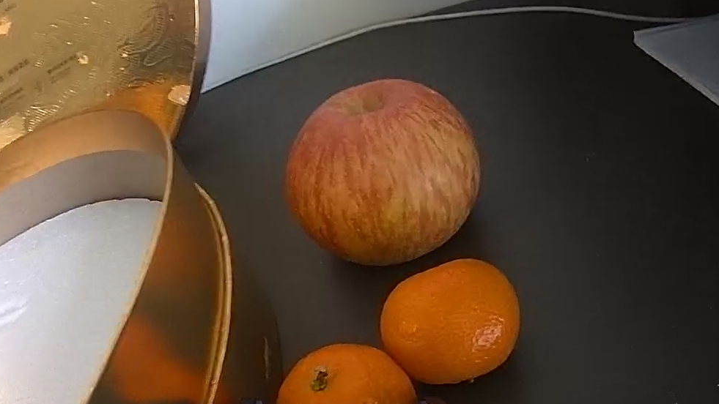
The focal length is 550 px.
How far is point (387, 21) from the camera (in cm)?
44.0
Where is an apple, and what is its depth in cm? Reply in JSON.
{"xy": [382, 165], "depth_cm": 19.4}
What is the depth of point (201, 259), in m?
0.171
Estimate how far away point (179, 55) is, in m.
0.338
